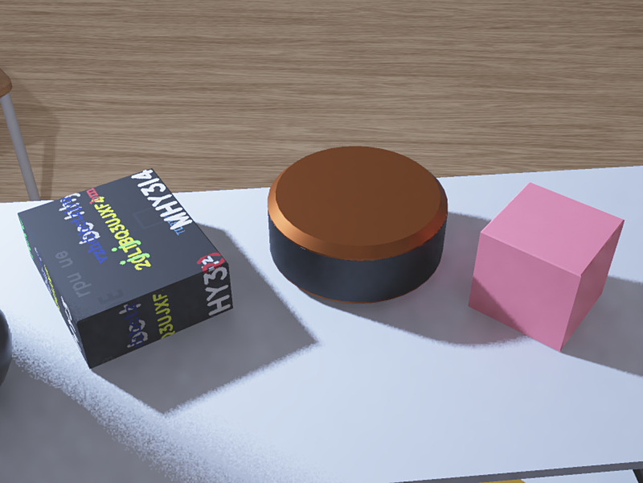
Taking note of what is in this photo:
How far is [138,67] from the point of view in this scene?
2.962 m

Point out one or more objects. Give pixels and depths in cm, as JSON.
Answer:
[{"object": "box", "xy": [125, 265], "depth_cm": 34.3}]

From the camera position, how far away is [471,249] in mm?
394

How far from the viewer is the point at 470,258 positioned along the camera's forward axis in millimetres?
390

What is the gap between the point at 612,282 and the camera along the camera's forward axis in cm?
37.7

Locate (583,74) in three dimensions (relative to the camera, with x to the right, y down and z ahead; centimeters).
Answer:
(95.7, -61.0, 291.5)

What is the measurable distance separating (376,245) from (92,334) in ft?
0.408

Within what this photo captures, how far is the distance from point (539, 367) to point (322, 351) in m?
0.092

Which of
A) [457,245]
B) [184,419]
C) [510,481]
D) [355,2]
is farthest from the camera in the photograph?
[355,2]

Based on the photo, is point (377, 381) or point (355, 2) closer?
point (377, 381)

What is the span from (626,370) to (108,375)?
0.715 ft

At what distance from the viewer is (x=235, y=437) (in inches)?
12.22

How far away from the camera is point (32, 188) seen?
214.9cm

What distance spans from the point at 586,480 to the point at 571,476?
0.010 metres

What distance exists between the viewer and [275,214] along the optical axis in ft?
1.192

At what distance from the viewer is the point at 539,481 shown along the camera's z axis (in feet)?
1.826

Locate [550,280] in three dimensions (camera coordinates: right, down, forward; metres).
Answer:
(0.094, 0.016, 0.325)

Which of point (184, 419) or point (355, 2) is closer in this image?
point (184, 419)
